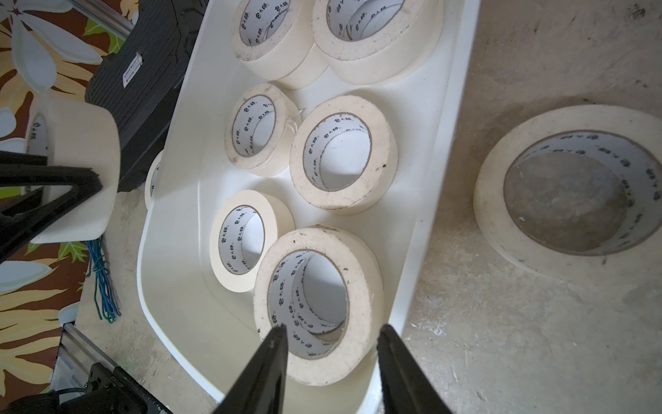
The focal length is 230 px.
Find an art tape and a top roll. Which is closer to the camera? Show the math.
Art tape: at (539, 137), depth ≈ 17.0 cm
Top roll: at (373, 38), depth ≈ 20.4 cm
Comparison: 17.0 < 20.4
Closer: art tape
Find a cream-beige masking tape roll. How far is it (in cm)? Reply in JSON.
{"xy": [322, 361], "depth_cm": 17.7}
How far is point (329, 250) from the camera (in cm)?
18.9
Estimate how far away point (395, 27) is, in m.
0.20
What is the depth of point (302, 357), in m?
0.19
